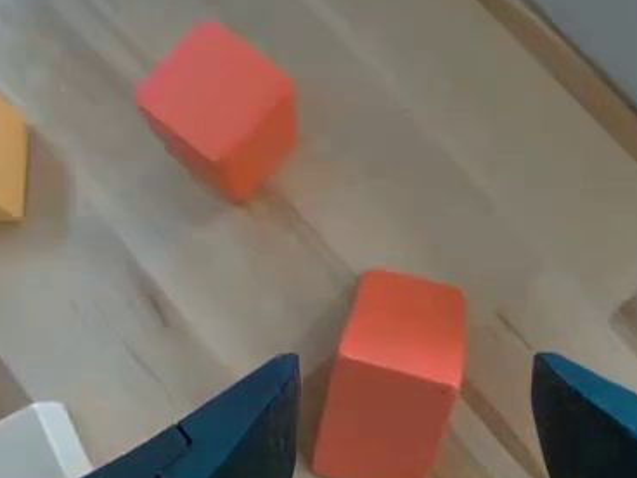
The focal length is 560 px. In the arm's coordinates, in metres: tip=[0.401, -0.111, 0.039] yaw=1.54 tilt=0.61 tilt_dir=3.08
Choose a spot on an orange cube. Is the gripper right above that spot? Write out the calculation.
Orange cube: at (395, 385)
Going straight down, the gripper lands at: (414, 383)
Error right in the image ≈ -0.004 m
Error up in the image ≈ 0.000 m
Image right, in the arm's axes = (cos(yaw), sin(yaw)) = (cos(1.54), sin(1.54)) = (0.031, 1.000)
Image up, in the arm's axes = (-sin(yaw), cos(yaw)) = (-1.000, 0.031)
Move = error right × image right + error up × image up = -0.004 × (0.031, 1.000) + 0.000 × (-1.000, 0.031) = (0.000, -0.004) m
Target = tip + move = (0.401, -0.111) + (0.000, -0.004) = (0.401, -0.115) m
Length of the move = √(0.000² + (-0.004)²) = 0.004 m
Lined up (within 0.02 m)? 0.004 < 0.02, so yes
